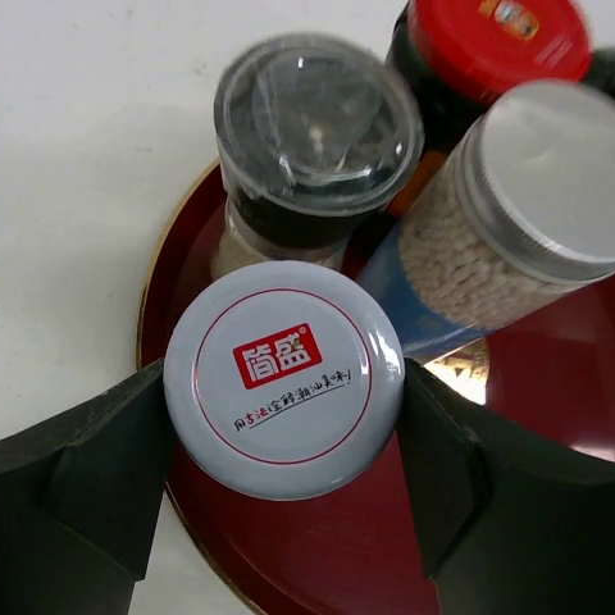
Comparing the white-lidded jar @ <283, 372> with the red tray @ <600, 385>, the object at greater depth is the red tray.
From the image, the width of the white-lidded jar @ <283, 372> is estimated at 0.061m.
